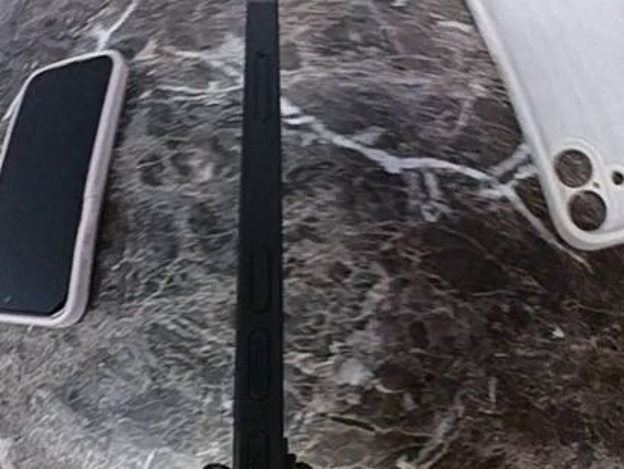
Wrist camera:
### Does the point at (x=597, y=408) fall at a range of less than 10 centimetres from the camera?
A) No B) Yes
A) No

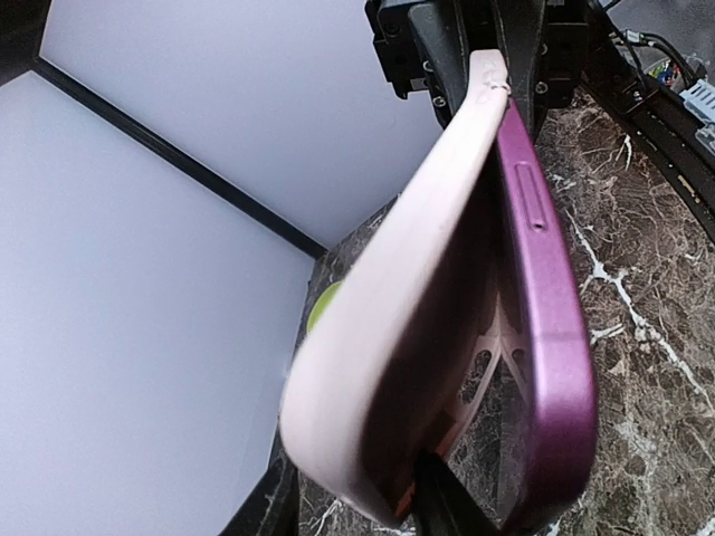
### Does the point at (x=68, y=511) fall at a range of less than 20 centimetres from the camera?
A) No B) Yes
A) No

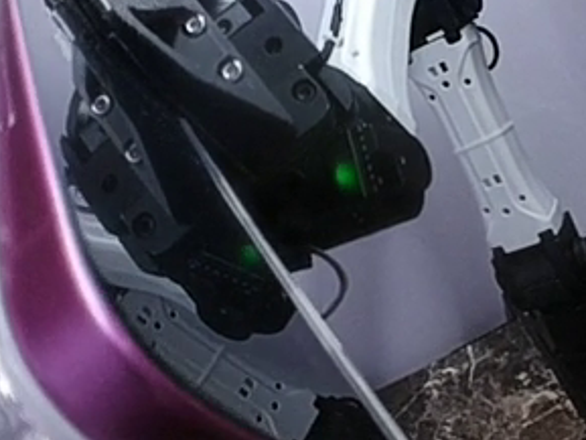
### Does the point at (x=509, y=92) fall at a range of less than 30 centimetres from the camera?
A) Yes B) No
B) No

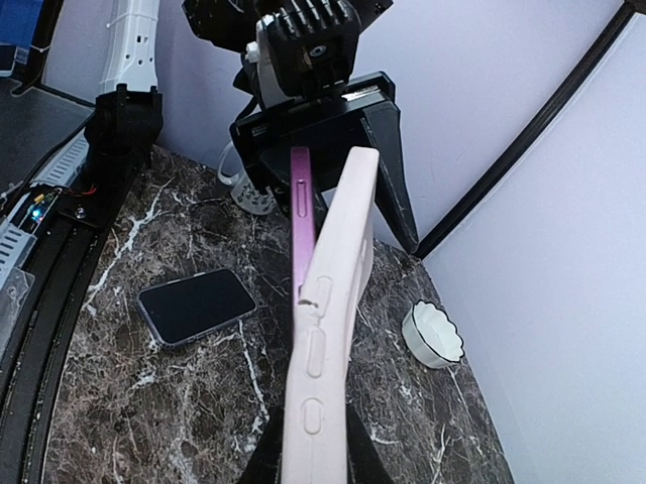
### Does the point at (x=548, y=373) fall at a range of less than 90 centimetres from the camera?
A) No B) Yes
B) Yes

